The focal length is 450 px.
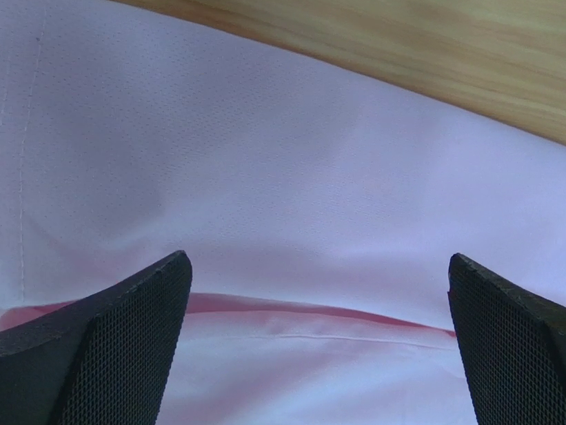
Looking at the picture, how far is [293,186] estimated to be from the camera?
19.0 centimetres

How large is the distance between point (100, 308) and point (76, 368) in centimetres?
1.6

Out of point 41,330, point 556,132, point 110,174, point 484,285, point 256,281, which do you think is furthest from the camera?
point 556,132

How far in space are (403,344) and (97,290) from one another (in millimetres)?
173

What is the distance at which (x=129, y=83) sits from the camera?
0.155 m

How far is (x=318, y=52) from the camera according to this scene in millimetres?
170

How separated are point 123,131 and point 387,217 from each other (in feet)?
0.404

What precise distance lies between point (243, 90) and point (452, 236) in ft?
0.460

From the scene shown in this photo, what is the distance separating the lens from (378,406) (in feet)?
0.940

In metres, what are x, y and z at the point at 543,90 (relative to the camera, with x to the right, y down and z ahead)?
(0.131, -0.061, 0.212)

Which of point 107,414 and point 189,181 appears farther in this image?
point 189,181

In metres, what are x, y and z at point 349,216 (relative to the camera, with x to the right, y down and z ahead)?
(0.031, 0.002, 0.206)

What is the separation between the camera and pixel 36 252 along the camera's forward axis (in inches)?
6.84

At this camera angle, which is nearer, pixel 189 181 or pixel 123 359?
pixel 123 359

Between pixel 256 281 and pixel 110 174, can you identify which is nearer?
pixel 110 174

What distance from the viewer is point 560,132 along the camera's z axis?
0.751 feet

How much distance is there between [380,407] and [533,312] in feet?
0.741

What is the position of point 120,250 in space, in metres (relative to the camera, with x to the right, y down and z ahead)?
(-0.064, 0.015, 0.182)

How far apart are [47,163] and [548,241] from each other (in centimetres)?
27.1

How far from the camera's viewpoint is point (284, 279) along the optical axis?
0.212m

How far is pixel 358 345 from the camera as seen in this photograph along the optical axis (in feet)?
0.826

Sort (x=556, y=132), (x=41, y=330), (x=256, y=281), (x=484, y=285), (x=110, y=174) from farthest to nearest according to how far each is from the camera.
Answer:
(x=556, y=132)
(x=256, y=281)
(x=110, y=174)
(x=484, y=285)
(x=41, y=330)

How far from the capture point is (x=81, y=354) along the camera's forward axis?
0.085 metres
